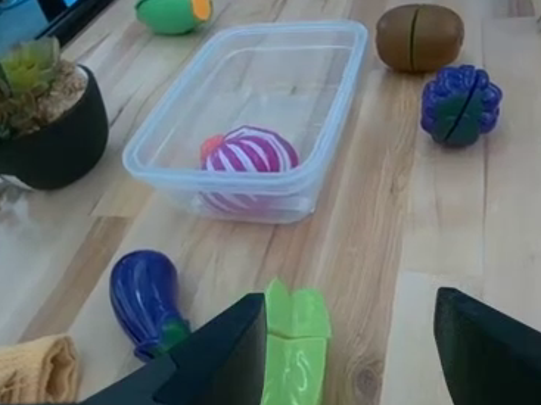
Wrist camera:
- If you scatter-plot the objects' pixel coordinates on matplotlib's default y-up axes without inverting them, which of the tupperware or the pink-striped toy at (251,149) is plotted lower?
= the tupperware
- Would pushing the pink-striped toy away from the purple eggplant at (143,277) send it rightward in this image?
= yes
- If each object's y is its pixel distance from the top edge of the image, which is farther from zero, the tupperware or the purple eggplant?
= the purple eggplant
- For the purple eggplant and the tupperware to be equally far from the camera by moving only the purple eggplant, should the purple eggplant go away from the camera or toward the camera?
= away from the camera
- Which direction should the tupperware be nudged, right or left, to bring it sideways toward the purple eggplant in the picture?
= left
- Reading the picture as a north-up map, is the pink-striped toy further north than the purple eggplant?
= yes
